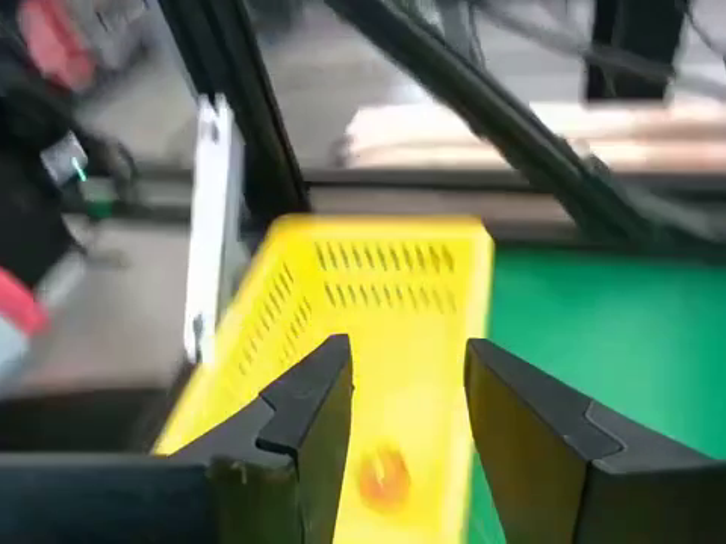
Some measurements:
### From the camera, how far is the spot at pixel <487, 203>? No need to be exact.
12 inches

### Could you estimate how far the spot at pixel <722, 351> is from the camera? No need to be exact.
9 inches

### how far behind the spot at pixel <289, 410>, depth-wise, is the spot at pixel <164, 431>? No need to be exact.
7 inches

### How far into the scene is the spot at pixel <543, 497>, counting from the camera? No need to be exact.
3 inches

### is the spot at pixel <375, 277> behind the spot at pixel <180, 222> depth-wise
Reply YES or NO.
NO

### Estimate the true distance between the spot at pixel <487, 203> and the spot at pixel <289, 410>. No need to be exact.
10 inches

